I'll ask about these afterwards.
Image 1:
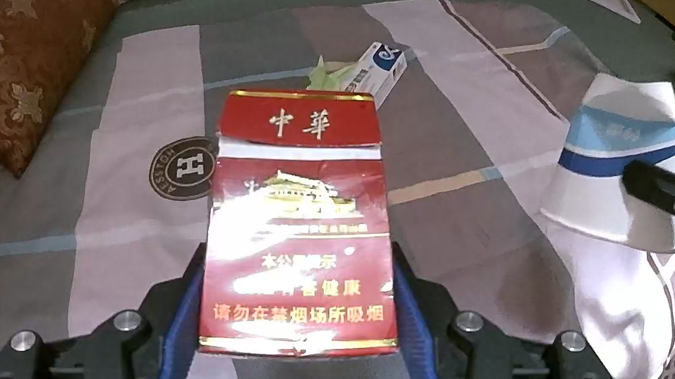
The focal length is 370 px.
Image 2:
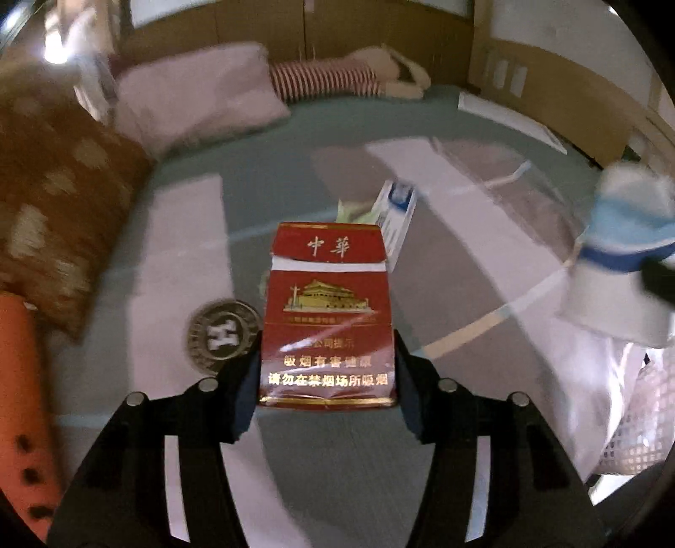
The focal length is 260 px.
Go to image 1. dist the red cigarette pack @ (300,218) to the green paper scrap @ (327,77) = 11 inches
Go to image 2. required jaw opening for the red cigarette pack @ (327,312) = 2 inches
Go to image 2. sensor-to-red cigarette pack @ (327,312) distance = 4 inches
